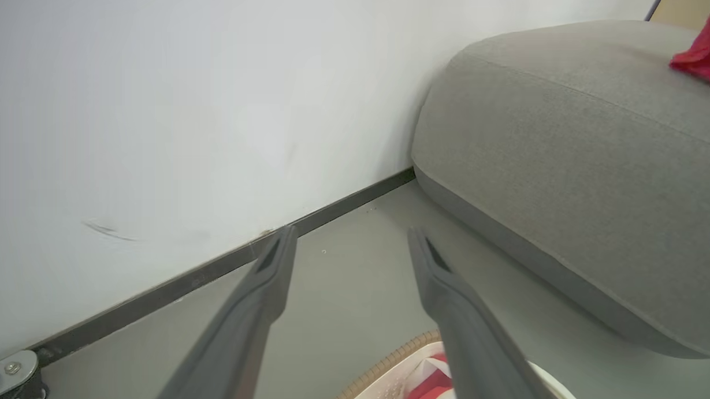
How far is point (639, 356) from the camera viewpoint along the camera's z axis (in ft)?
1.400

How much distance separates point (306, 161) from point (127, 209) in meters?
0.252

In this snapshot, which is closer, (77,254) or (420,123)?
(77,254)

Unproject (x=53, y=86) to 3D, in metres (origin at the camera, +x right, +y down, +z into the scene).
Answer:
(-0.271, -0.101, 0.240)

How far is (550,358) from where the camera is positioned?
0.423m

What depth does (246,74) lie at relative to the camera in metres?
0.339

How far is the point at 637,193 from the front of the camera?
0.310 meters

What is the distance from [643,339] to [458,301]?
20.54 inches

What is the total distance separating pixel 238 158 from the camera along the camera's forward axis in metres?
0.397

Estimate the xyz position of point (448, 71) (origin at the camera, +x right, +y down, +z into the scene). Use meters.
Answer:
(0.160, -0.217, 0.475)

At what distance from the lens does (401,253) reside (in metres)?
0.559

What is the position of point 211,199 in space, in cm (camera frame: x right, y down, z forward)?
(-20.6, 0.0, 40.9)

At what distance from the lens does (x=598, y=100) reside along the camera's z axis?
0.327 m

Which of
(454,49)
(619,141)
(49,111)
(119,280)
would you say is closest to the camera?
(49,111)

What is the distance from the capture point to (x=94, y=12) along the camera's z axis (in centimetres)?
22.9

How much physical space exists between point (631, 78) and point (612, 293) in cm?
28.3

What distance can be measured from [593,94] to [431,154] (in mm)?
258

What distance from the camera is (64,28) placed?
22.3cm

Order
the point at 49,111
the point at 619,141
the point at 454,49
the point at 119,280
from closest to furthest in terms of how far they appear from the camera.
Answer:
the point at 49,111
the point at 619,141
the point at 119,280
the point at 454,49

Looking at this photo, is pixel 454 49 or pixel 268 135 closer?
pixel 268 135

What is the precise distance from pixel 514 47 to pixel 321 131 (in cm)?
32.3

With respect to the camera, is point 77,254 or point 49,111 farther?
point 77,254

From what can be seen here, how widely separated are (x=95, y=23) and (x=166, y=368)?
423 millimetres
